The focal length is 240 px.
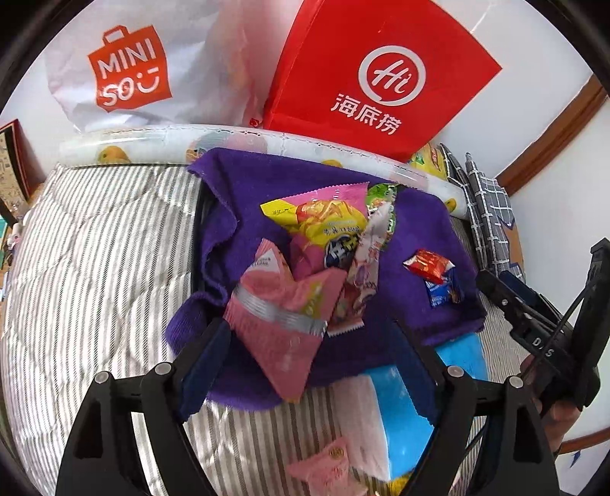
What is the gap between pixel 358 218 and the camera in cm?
17.7

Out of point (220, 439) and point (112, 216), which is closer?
point (220, 439)

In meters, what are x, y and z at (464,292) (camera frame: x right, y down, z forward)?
(0.213, 0.057, 0.259)

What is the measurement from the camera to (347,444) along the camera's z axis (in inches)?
5.22

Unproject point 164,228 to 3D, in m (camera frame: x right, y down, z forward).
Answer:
(-0.127, -0.019, 0.185)

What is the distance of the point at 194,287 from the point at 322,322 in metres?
0.082

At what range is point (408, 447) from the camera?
103 mm

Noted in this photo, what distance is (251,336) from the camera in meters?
0.119

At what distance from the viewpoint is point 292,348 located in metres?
0.118

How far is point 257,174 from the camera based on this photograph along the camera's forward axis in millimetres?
228

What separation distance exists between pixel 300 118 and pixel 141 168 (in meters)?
0.197

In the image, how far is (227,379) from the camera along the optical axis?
0.396ft

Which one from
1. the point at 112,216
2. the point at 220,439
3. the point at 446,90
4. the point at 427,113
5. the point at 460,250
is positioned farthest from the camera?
the point at 460,250

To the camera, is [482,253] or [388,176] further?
[482,253]

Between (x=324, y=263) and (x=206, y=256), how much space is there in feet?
0.274

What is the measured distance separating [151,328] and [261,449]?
0.122m

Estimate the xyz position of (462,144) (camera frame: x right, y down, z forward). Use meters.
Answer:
(0.369, -0.251, 0.424)

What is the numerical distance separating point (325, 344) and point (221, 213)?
14.1 cm

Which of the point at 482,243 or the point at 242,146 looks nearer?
the point at 242,146

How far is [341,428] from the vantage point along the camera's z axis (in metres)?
0.145

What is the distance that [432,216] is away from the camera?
31.9cm

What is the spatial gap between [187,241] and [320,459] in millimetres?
207

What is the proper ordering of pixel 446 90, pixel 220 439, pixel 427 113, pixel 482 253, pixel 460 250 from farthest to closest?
pixel 482 253, pixel 460 250, pixel 427 113, pixel 446 90, pixel 220 439
